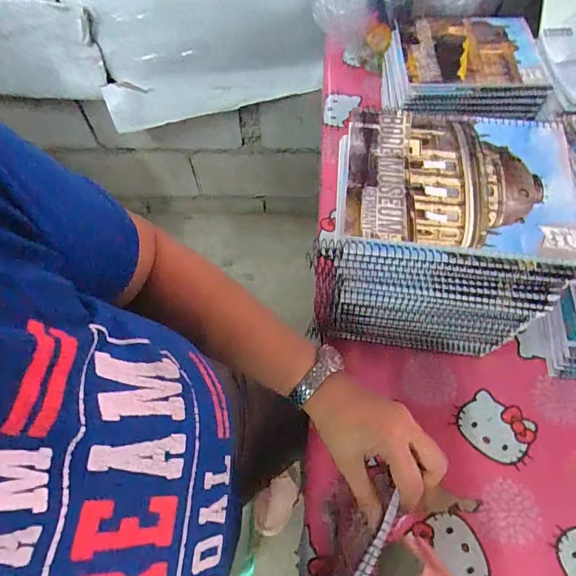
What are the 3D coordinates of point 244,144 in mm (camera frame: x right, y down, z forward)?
(-123, -410, 1166)

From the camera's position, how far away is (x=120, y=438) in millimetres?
197

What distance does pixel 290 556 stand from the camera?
1.06 m

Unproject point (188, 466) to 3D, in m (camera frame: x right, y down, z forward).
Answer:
(-0.053, 0.095, 0.222)

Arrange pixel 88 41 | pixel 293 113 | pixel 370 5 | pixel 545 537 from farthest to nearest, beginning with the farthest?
pixel 293 113 > pixel 88 41 > pixel 370 5 > pixel 545 537

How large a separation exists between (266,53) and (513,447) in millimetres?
982

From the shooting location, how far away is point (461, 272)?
349mm

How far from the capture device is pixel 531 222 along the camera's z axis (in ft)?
1.11

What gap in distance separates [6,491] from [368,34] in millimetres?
797

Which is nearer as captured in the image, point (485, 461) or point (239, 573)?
point (485, 461)

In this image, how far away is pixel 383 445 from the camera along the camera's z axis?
1.111ft

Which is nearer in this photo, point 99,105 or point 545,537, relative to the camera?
point 545,537

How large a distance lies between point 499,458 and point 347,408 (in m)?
0.24

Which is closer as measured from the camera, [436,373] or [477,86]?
[436,373]

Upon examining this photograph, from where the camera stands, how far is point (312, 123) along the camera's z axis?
108.2 centimetres

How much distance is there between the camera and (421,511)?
0.45m

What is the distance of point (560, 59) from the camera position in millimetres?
559

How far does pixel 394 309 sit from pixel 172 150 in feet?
3.05

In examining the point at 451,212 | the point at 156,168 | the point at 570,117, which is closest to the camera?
the point at 451,212

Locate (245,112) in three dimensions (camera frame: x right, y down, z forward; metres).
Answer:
(-0.108, -0.450, 1.045)

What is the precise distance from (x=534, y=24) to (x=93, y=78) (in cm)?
85.2

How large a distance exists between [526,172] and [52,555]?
41.8 cm

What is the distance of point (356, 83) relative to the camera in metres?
0.73
